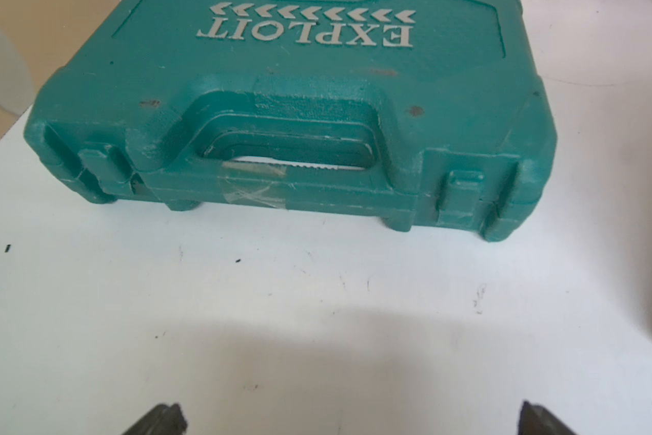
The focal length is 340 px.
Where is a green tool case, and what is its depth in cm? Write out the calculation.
Position in the image: (295, 80)
Endpoints: (74, 56), (547, 102)
Apparent span = sqrt((547 - 74)^2 + (102 - 56)^2) = 475 px
Physical span ≈ 23.6 cm
Distance from the camera = focal length * physical span / apparent span = 340 * 23.6 / 475 = 16.9 cm
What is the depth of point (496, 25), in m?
0.187
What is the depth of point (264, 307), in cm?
16.3
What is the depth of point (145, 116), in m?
0.154
